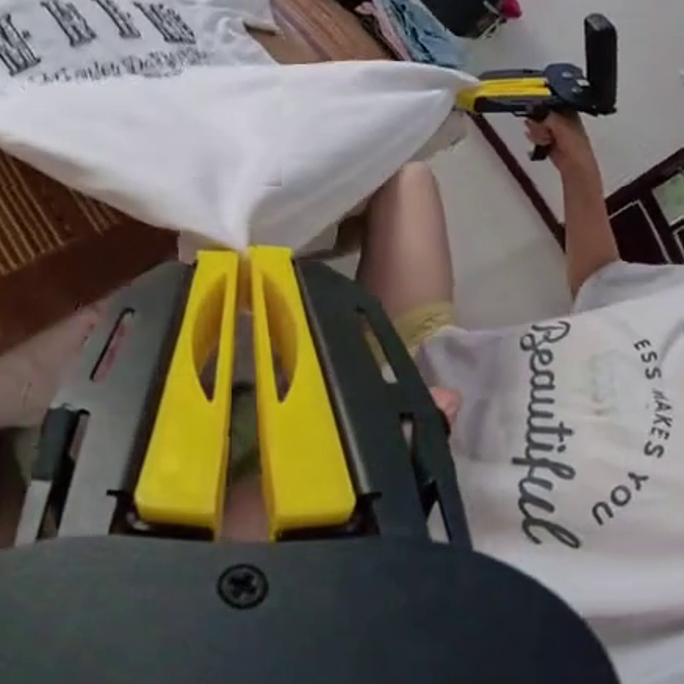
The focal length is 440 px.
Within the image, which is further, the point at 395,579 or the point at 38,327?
the point at 38,327

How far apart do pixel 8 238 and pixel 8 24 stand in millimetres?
342

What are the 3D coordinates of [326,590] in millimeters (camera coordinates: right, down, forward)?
(-1, 33, 55)

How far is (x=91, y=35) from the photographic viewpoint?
45.5 centimetres

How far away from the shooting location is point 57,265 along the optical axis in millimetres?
377

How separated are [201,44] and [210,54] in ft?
0.083

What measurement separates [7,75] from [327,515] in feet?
1.986

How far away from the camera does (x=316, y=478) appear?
7.4cm

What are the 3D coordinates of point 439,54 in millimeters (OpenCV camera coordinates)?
(302, -756, 1030)

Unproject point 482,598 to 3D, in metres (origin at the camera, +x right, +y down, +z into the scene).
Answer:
(0.021, 0.037, 0.058)

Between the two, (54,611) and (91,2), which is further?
(91,2)

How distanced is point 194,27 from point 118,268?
0.510 meters

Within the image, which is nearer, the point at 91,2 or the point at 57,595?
the point at 57,595

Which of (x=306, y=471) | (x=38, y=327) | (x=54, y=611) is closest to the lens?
(x=54, y=611)

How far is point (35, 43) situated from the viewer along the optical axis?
1.287ft

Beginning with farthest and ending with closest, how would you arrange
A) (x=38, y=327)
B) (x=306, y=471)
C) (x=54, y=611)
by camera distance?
(x=38, y=327) → (x=306, y=471) → (x=54, y=611)

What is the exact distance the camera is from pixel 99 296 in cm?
40.2

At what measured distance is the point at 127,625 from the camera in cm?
4.6

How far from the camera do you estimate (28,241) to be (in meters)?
0.360

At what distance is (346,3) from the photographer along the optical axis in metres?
0.972

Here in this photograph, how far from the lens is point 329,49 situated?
833mm

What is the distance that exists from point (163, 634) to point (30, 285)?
42.5cm
